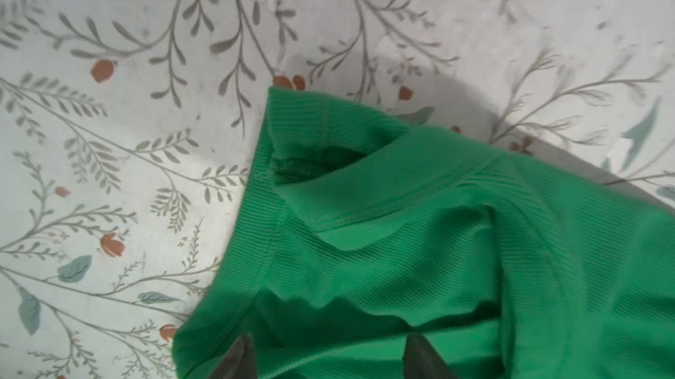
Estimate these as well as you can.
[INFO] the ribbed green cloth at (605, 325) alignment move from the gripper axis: right: 5.6 inches; down: 1.7 inches
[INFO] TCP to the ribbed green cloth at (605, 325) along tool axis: 1.7 inches
